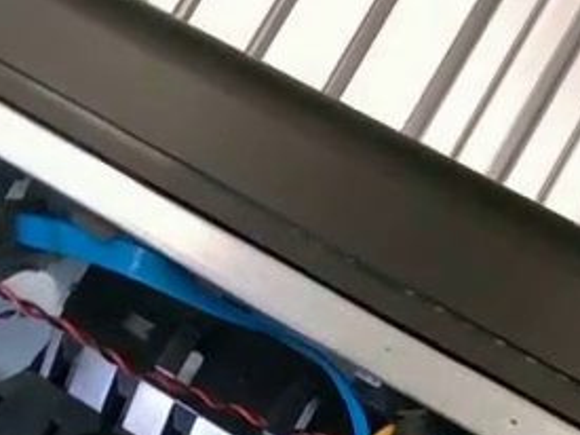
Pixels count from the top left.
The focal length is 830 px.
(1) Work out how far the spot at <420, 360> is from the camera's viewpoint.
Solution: Approximately 6.4 in.
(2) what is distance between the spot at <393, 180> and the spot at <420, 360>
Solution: Approximately 1.5 in.
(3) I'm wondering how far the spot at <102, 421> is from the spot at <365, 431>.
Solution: Approximately 3.3 in.
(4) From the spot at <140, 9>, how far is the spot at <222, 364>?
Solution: Approximately 3.9 in.
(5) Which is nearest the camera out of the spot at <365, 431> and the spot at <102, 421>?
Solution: The spot at <365, 431>.
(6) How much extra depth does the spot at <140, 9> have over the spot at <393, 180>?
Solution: Approximately 1.0 in.
